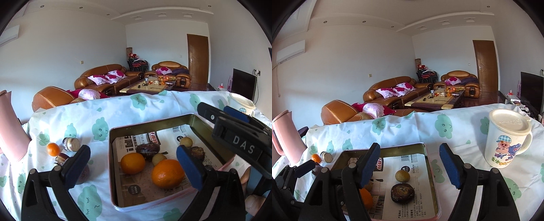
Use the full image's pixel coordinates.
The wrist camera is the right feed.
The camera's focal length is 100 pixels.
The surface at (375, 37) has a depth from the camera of 8 ft.
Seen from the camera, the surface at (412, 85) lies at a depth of 11 ft.
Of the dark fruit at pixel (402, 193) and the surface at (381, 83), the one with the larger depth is the surface at (381, 83).
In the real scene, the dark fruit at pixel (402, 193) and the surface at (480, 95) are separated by 13 ft, point to point.
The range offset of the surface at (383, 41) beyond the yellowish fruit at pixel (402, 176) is 8 ft.
